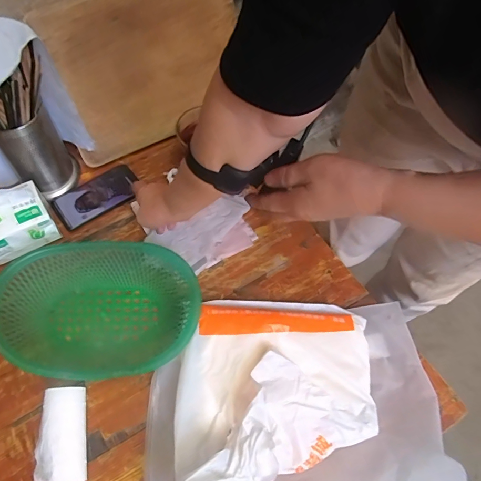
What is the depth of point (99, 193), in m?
0.68
